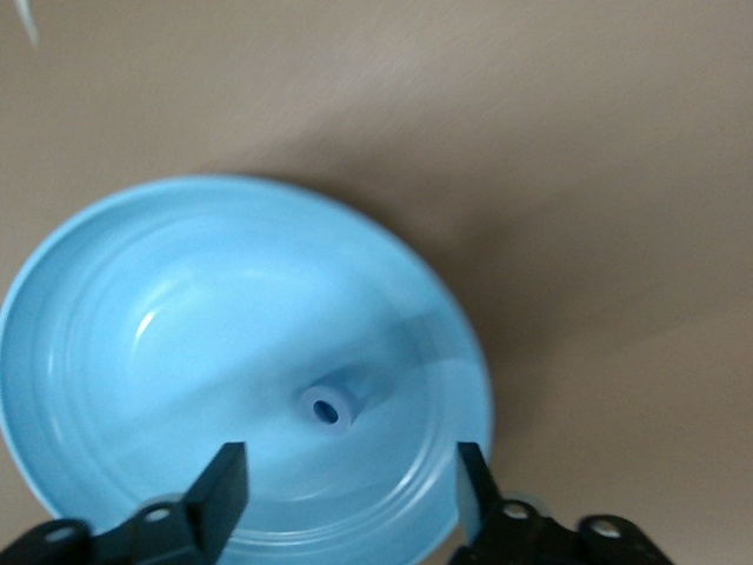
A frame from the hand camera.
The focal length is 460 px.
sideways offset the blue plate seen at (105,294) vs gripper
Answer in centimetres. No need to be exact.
10 to the left

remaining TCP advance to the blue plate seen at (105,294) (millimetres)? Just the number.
21

